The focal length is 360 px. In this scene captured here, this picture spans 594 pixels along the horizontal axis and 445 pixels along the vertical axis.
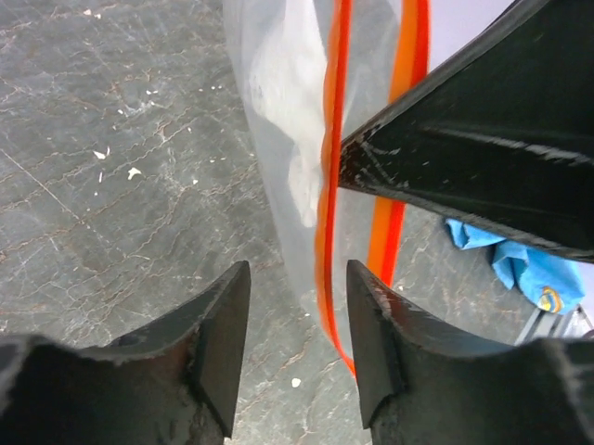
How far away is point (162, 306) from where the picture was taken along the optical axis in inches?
9.76

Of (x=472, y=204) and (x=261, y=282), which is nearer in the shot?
(x=472, y=204)

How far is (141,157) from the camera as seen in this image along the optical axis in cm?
27.4

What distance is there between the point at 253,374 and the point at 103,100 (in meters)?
0.235

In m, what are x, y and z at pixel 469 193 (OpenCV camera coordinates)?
(0.047, -0.008, 0.102)

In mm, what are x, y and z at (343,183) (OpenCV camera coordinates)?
(14, -13, 124)

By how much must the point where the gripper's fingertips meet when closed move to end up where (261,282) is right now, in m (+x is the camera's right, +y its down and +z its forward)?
(-0.031, 0.030, 0.146)

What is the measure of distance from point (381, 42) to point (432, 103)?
0.497m

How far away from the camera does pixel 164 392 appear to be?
2.23 inches

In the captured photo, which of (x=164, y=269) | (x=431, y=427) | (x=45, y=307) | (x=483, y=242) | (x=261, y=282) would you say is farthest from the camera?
(x=483, y=242)

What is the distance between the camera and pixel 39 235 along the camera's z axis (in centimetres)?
22.2

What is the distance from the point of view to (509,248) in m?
0.472

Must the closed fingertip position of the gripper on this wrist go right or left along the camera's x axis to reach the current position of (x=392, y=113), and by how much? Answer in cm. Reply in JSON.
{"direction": "right", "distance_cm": 2.9}

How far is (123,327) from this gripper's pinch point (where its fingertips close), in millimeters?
147

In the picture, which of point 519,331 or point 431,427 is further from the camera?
point 519,331

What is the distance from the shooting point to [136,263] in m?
0.248

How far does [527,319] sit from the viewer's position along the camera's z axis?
1.628 ft

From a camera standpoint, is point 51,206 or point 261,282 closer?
point 51,206

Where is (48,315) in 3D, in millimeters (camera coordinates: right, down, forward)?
(-150, 55, 211)

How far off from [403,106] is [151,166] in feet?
0.741

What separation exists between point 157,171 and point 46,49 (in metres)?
0.117

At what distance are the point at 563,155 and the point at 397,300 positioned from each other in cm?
5.5

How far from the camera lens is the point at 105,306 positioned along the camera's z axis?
229 millimetres

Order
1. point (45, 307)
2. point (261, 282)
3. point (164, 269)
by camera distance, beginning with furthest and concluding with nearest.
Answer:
point (261, 282) > point (164, 269) > point (45, 307)

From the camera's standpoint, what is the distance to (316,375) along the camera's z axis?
11.58 inches

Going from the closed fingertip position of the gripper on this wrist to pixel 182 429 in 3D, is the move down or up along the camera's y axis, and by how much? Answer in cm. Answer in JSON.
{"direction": "down", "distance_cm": 2.0}

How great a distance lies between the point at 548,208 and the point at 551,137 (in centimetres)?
1.8
